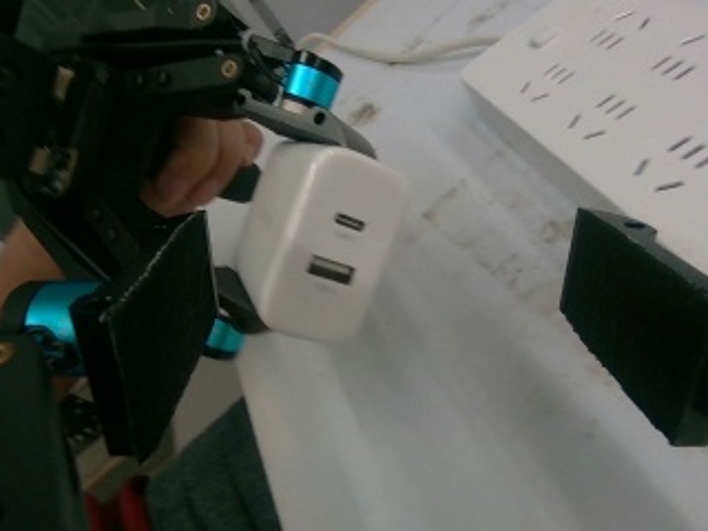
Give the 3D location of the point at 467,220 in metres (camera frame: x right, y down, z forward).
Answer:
(0.059, -0.023, 0.249)

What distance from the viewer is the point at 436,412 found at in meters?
0.197

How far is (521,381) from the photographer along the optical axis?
18.4 centimetres

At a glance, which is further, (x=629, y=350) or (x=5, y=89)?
(x=5, y=89)

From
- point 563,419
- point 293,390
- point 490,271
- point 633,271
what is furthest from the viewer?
point 293,390

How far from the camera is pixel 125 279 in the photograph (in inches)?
3.11

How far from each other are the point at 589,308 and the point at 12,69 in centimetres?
18.2

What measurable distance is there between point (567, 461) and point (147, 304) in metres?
0.145

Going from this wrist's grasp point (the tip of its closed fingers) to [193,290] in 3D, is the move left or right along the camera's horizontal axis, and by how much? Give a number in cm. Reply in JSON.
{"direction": "left", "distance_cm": 4.2}

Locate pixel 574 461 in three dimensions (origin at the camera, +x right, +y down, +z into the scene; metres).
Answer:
(0.073, 0.065, 0.158)

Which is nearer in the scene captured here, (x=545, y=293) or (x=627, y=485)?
(x=627, y=485)

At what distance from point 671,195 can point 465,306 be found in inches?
3.57

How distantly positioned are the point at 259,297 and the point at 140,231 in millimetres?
58

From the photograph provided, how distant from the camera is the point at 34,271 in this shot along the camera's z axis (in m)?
0.252

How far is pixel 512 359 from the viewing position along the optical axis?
19.1 cm

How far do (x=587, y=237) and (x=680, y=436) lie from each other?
42mm

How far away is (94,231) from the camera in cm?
16.8

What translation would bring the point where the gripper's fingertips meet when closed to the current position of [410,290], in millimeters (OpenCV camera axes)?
(20, 6, 131)

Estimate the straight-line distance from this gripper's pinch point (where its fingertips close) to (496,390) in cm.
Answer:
9.9

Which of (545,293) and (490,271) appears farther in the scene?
(490,271)

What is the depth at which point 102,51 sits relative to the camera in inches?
6.42

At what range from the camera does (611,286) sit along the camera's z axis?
95 millimetres

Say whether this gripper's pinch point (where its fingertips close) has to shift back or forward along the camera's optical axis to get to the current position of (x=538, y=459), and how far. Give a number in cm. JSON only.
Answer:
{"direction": "forward", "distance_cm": 5.3}

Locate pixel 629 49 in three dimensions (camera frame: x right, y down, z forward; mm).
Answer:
(121, -95, 211)

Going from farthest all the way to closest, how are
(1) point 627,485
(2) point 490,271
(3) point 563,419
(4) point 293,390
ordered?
(4) point 293,390 → (2) point 490,271 → (3) point 563,419 → (1) point 627,485

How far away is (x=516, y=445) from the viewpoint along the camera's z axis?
17.2cm

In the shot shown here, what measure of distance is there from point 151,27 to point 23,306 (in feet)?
0.368
